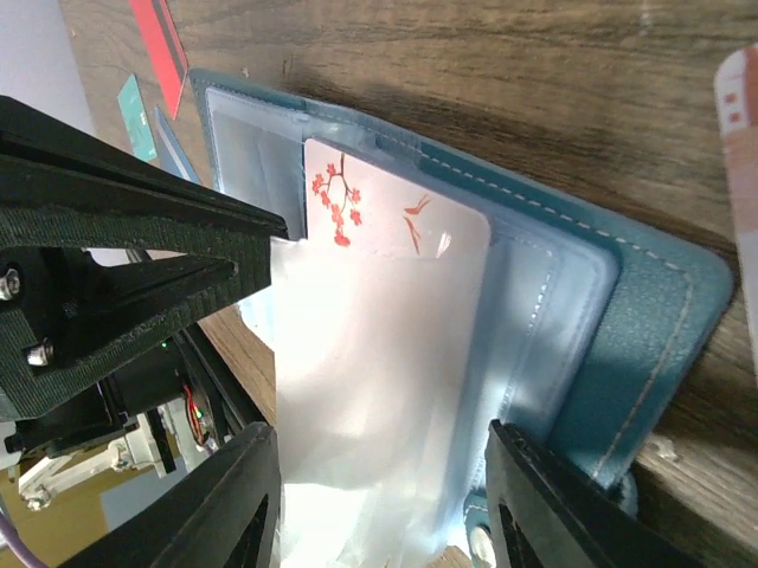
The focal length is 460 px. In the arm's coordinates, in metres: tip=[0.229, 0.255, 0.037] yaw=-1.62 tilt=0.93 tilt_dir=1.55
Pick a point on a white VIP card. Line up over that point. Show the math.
White VIP card: pixel (364, 207)
Spot straight below the gripper: (429, 425)
Error right in the image: about -0.019 m
Error up in the image: about 0.046 m
Image right, in the arm's axes = (cos(yaw), sin(yaw)) = (cos(-1.62), sin(-1.62)) = (-0.049, -0.999)
Image up, in the arm's axes = (-sin(yaw), cos(yaw)) = (0.999, -0.049)
Move = error right * image right + error up * image up = -0.019 * (-0.049, -0.999) + 0.046 * (0.999, -0.049) = (0.047, 0.017) m
Target = tip + move = (0.229, 0.255) + (0.047, 0.017) = (0.276, 0.272) m
Length of the move = sqrt(0.047^2 + 0.017^2) = 0.050 m
Lined up already (within 0.02 m)? 0.050 >= 0.02, so no
